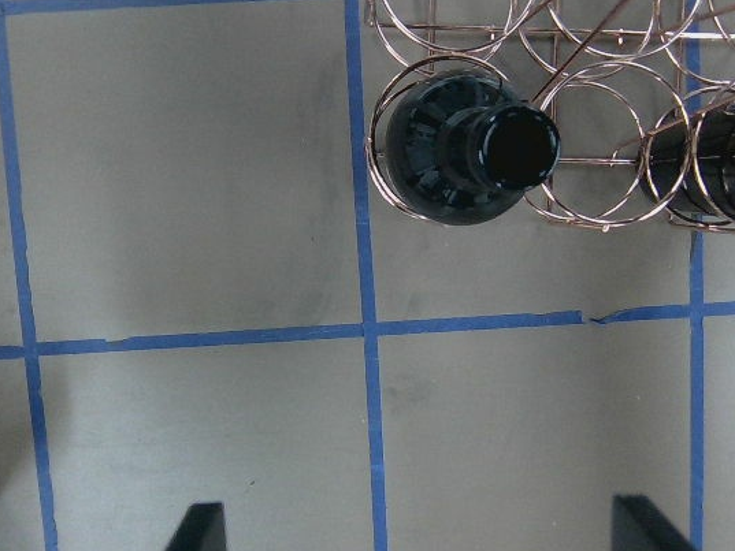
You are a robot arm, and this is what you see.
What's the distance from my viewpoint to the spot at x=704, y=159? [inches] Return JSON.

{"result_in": 13.3}

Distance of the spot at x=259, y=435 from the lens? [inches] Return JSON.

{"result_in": 18.3}

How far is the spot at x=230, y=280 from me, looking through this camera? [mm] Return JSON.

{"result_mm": 452}

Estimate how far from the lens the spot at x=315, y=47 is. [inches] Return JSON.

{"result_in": 17.1}

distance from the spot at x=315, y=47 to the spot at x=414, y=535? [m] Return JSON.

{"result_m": 0.361}

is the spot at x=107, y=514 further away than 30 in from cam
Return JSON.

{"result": false}

